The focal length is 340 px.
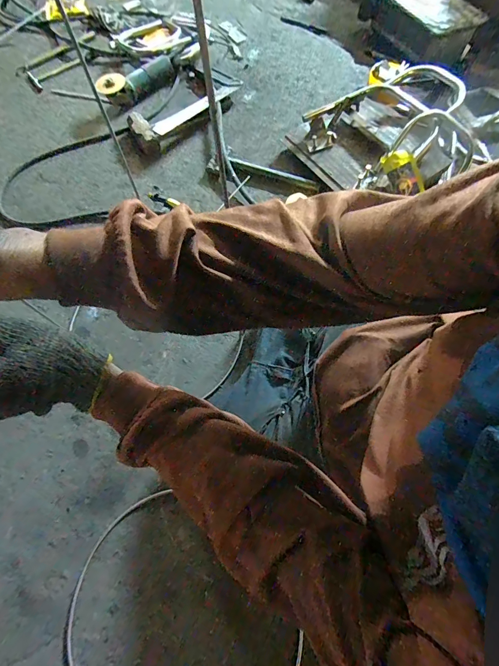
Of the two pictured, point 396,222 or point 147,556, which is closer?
point 396,222

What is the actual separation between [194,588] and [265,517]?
1.610 feet

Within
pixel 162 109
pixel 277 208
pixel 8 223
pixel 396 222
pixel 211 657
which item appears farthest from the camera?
pixel 162 109

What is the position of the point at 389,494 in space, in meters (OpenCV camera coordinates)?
(0.127, 0.146, 0.306)

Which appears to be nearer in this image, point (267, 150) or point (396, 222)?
point (396, 222)

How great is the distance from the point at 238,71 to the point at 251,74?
0.043 m

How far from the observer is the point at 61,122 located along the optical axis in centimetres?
107.5

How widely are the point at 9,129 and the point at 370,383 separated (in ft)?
4.394

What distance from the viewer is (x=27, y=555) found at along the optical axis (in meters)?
0.665

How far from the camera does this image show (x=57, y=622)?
24.84 inches

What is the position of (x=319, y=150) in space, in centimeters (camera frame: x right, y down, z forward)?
(19.6, -51.2, 95.0)

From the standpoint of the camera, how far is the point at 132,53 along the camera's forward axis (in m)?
1.139

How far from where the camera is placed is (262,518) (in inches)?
11.43

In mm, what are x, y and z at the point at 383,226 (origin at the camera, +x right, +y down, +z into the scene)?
(88, -70, 222)

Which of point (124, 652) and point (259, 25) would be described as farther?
point (259, 25)

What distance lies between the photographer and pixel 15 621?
0.628 metres

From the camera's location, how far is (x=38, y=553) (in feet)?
2.183

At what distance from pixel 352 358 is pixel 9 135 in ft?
4.199

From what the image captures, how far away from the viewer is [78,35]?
1215 mm

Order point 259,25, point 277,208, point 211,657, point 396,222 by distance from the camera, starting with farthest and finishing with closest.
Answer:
1. point 259,25
2. point 211,657
3. point 277,208
4. point 396,222

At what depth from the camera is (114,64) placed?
114.9 cm

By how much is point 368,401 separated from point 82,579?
647mm

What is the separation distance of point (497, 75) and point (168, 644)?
1.822m
